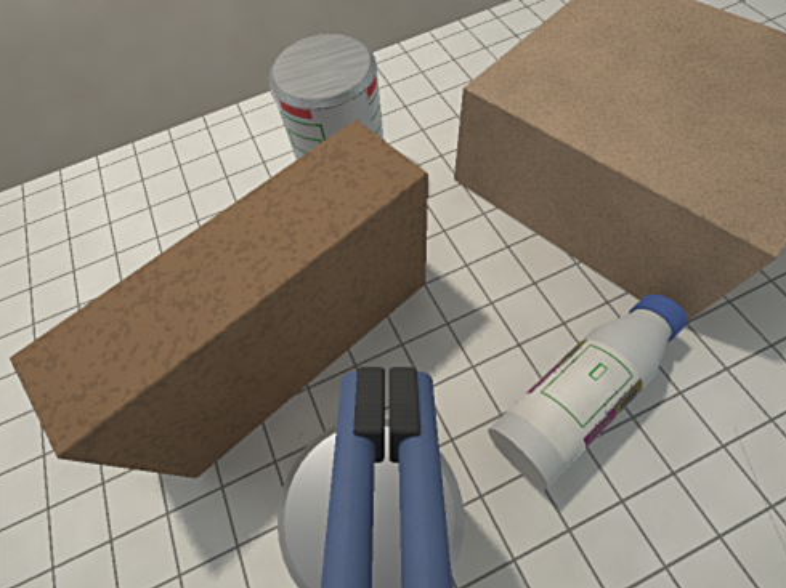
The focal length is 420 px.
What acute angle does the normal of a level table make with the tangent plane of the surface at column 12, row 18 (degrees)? 0
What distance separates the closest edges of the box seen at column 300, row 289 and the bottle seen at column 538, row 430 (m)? 0.107
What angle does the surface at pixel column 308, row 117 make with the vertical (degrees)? 0
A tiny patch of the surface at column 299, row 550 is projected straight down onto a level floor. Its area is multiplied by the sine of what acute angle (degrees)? 89
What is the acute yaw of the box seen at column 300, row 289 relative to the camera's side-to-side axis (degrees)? 42
